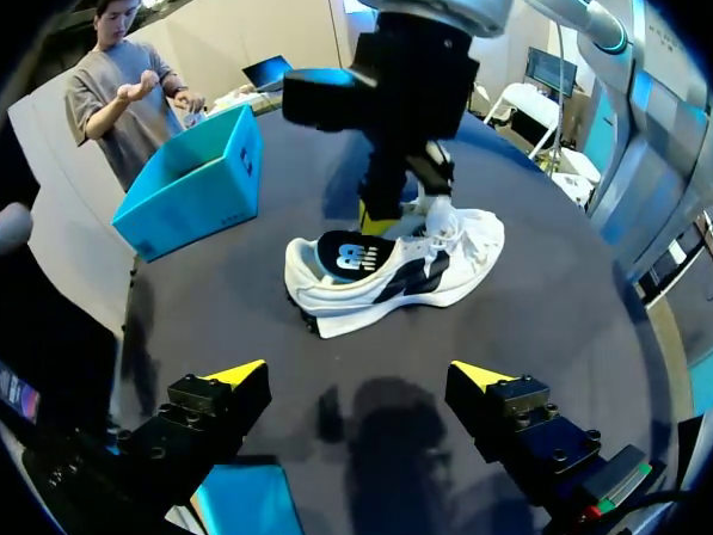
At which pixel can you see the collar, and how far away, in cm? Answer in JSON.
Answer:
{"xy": [300, 265], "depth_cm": 24.8}

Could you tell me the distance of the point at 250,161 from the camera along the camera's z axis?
47.2cm

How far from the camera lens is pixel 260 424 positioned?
9.55 inches

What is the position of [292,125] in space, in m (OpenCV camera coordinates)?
(-0.205, -0.447, 0.692)

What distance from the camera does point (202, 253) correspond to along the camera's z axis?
0.416 m

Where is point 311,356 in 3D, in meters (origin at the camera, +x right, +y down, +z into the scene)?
(-0.055, 0.107, 0.288)

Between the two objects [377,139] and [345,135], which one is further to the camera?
[345,135]

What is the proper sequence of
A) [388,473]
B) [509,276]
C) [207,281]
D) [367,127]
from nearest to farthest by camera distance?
[367,127], [388,473], [509,276], [207,281]

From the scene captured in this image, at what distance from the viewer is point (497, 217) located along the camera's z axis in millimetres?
376

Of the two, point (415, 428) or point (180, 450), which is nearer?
point (180, 450)

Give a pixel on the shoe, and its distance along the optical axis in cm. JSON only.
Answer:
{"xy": [398, 271], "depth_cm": 24.5}

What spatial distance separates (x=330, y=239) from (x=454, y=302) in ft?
0.560

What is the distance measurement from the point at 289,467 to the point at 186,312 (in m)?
0.287

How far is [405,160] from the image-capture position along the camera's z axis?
0.151 m

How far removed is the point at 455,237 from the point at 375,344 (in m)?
0.153

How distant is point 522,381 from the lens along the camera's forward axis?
0.064m

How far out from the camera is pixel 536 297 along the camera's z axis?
0.287 m

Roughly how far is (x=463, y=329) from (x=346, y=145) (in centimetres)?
48.8

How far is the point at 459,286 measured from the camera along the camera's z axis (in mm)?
287
